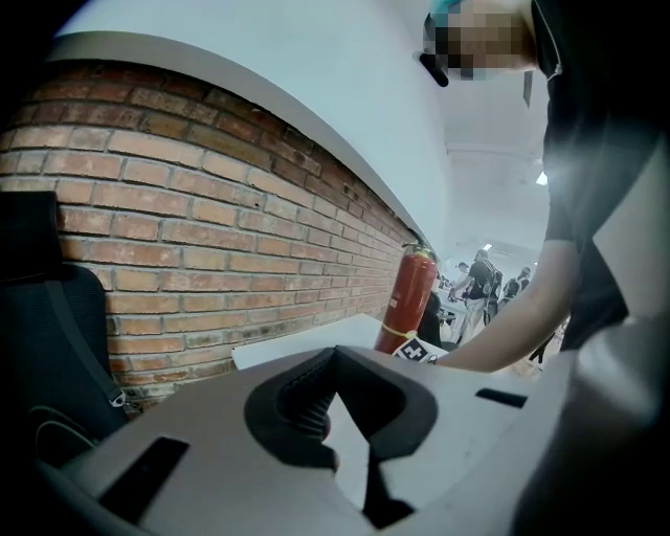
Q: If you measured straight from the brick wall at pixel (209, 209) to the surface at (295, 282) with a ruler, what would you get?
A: 356 mm
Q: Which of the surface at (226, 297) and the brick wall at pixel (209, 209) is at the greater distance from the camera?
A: The surface at (226, 297)
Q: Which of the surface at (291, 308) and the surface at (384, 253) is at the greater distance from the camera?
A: The surface at (384, 253)
